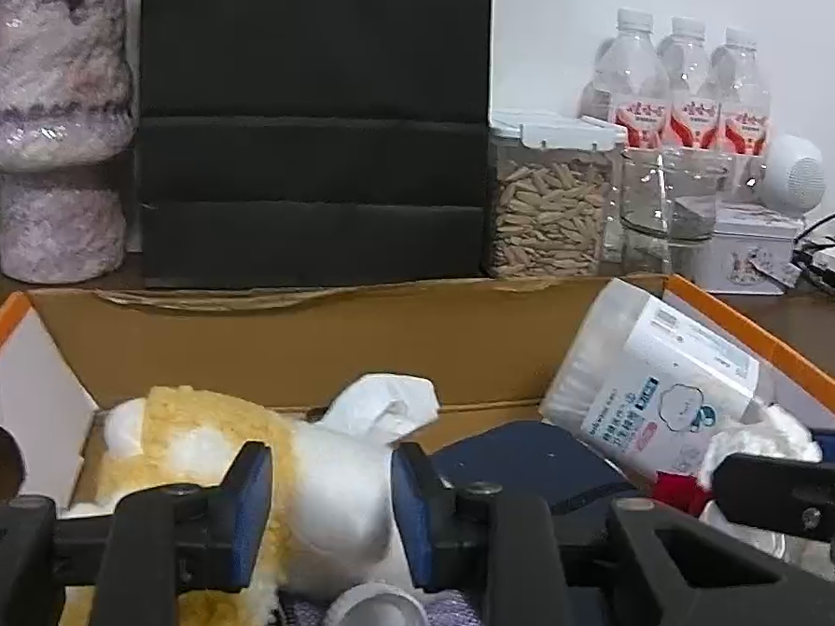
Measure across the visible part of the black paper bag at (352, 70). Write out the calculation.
Actual size ≈ 25.2 cm
Endpoints: (139, 69), (490, 72)
Size in pixels = √((490 − 139)² + (72 − 69)²) = 351 px
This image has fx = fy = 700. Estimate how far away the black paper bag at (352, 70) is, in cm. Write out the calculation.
Depth = focal length × actual size ÷ size in pixels = 700 × 25.2 ÷ 351 = 50.3 cm
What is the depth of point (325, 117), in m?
0.490
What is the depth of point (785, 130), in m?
0.612
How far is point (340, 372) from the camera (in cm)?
33.7
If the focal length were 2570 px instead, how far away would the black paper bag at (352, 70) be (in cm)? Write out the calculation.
Depth = focal length × actual size ÷ size in pixels = 2570 × 25.2 ÷ 351 = 184.5 cm
